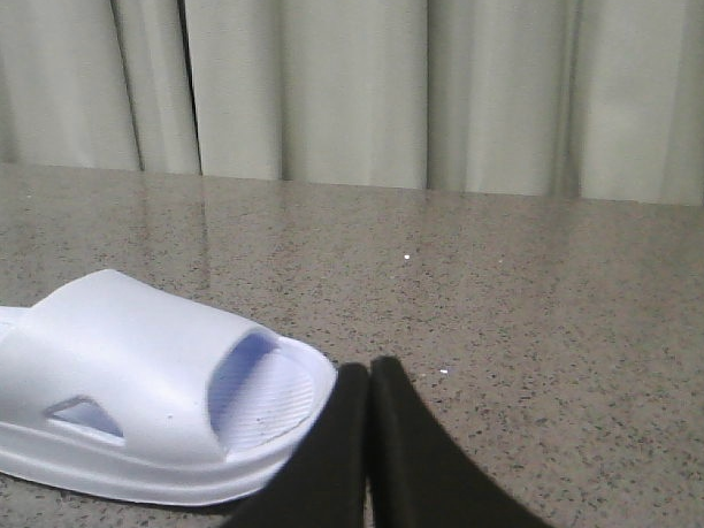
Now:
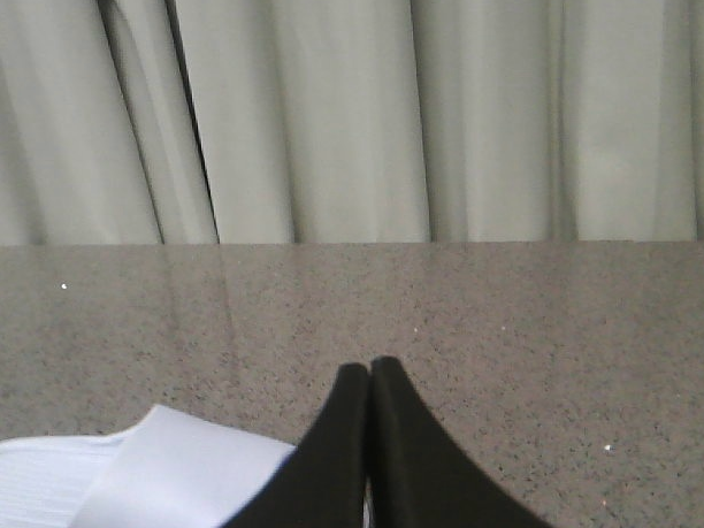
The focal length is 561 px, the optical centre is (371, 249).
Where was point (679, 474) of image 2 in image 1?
[693, 394]
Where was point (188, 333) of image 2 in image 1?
[158, 242]
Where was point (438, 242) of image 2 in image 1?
[435, 189]
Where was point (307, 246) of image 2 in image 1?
[296, 183]
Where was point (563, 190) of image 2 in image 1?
[569, 145]
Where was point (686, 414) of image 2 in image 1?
[699, 343]
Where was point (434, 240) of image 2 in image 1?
[430, 187]
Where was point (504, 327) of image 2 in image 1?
[501, 260]
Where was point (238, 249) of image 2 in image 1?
[222, 180]
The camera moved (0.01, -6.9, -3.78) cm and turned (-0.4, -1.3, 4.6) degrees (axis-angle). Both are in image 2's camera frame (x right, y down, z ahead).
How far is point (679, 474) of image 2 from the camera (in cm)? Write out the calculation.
Same point in image 1: (693, 394)
Lens distortion: small
Without the rotation = (693, 394) rotated by (0.4, 1.3, -4.6) degrees = (720, 365)
Disparity in y = 365 - 474 = -109 px
Pixels from centre = 365 - 249 = 116 px
Depth = (focal length × move down - pixels from centre × move ahead) / disparity = (561 × (-6.9) - 116 × (-3.78)) / (-109) = (-3870.9 - (-438.48)) / (-109) = -3432.42 / (-109) = 31.5 cm
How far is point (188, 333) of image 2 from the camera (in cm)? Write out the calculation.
Same point in image 1: (158, 242)
Lens distortion: small
Without the rotation = (158, 242) rotated by (0.4, 1.3, -4.6) degrees = (172, 255)
Disparity in y = 255 - 333 = -78 px
Pixels from centre = 255 - 249 = 6 px
Depth = (focal length × move down - pixels from centre × move ahead) / disparity = (561 × (-6.9) - 6 × (-3.78)) / (-78) = (-3870.9 - (-22.68)) / (-78) = -3848.22 / (-78) = 49.3 cm
